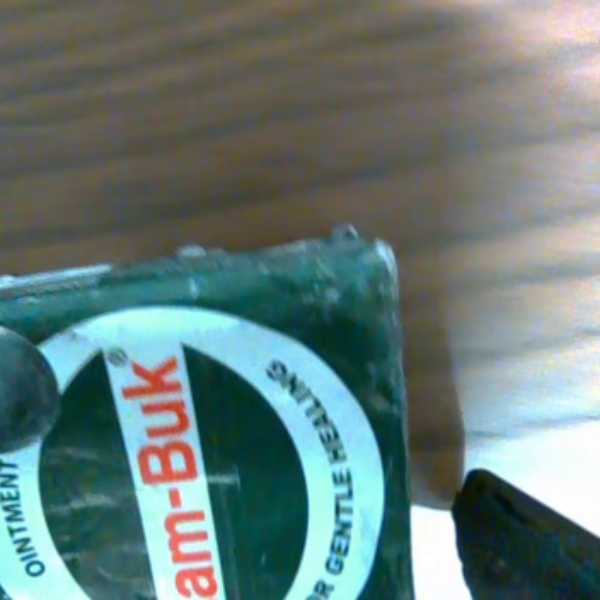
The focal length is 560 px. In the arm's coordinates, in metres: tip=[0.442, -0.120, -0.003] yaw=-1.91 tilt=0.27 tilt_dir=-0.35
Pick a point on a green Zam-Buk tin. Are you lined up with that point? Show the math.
Green Zam-Buk tin: at (164, 398)
Spot straight below the gripper: (218, 503)
Gap right in the picture ≈ -0.006 m
Gap up in the picture ≈ 0.029 m
Picture right, in the arm's axes = (cos(yaw), sin(yaw)) = (cos(-1.91), sin(-1.91)) = (-0.333, -0.943)
Picture up, in the arm's axes = (-sin(yaw), cos(yaw)) = (0.943, -0.333)
Move = gap right × picture right + gap up × picture up = -0.006 × (-0.333, -0.943) + 0.029 × (0.943, -0.333) = (0.029, -0.004) m
Goal = tip + move = (0.442, -0.120) + (0.029, -0.004) = (0.471, -0.124) m
Distance to move = √(0.029² + (-0.004)²) = 0.029 m
Lined up (within 0.02 m)? 0.029 ≥ 0.02, so no
